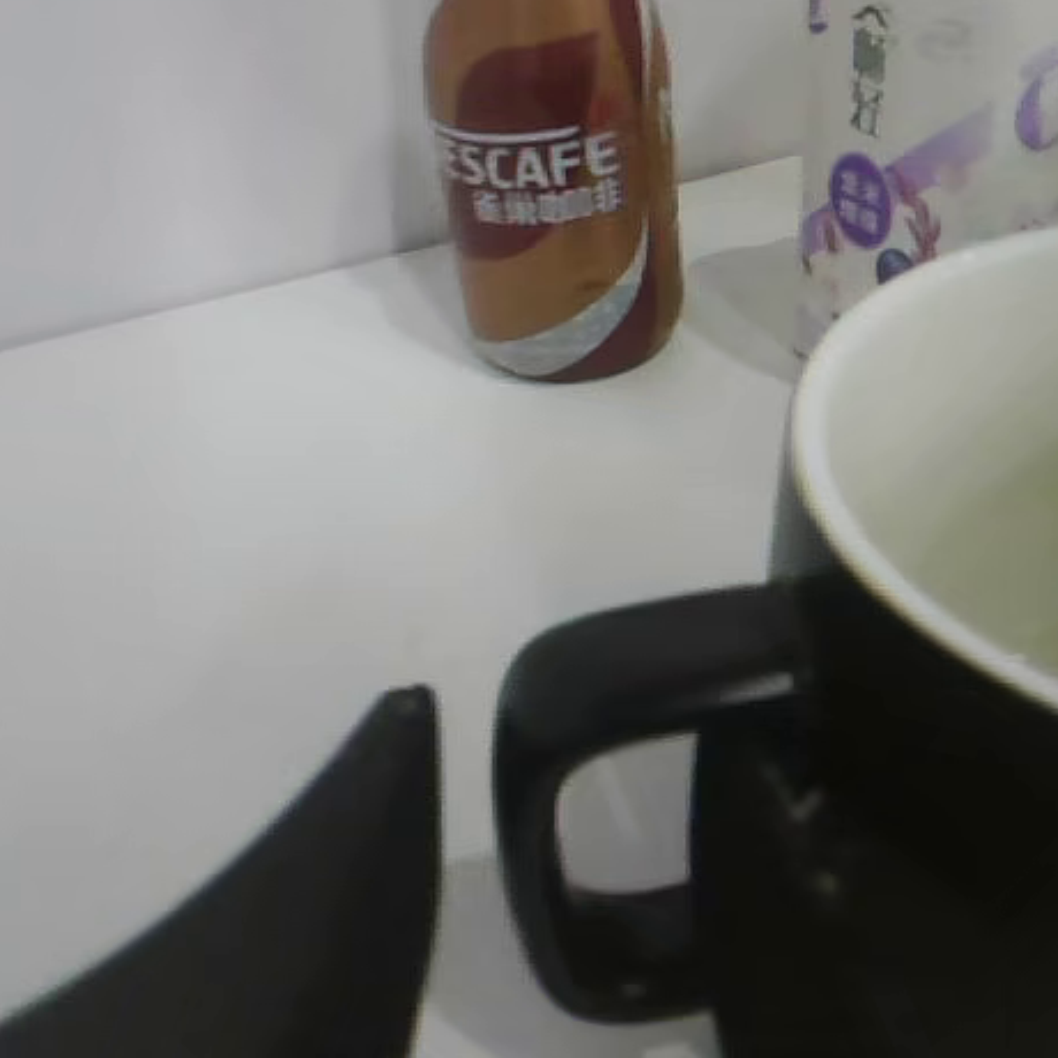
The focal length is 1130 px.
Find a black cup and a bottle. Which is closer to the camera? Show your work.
Black cup: pixel (957, 856), depth ≈ 8.5 cm
Bottle: pixel (543, 47), depth ≈ 23.3 cm
Depths: 8.5 < 23.3
Closer: black cup
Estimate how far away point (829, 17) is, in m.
0.222
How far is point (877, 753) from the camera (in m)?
0.090
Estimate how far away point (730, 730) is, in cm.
10.3
